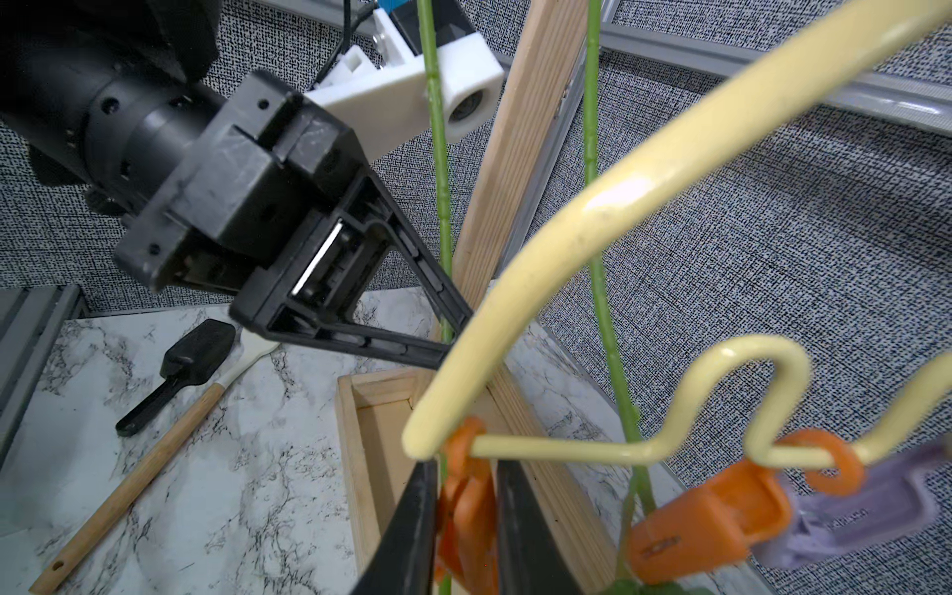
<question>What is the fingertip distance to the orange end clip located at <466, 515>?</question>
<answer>1.4 cm</answer>
